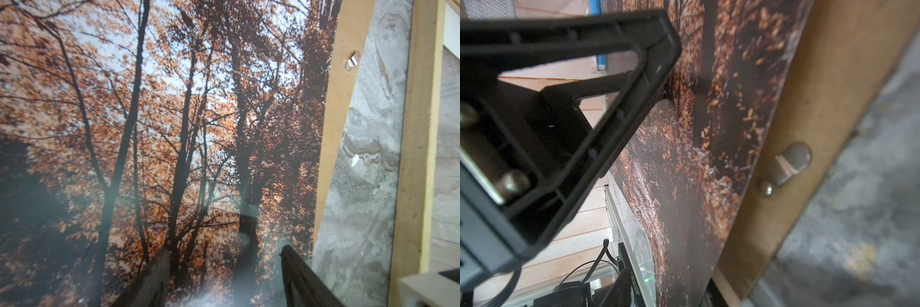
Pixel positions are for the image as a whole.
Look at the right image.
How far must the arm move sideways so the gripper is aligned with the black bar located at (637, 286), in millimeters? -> left by 38mm
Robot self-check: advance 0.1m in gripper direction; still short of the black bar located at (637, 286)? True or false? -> true
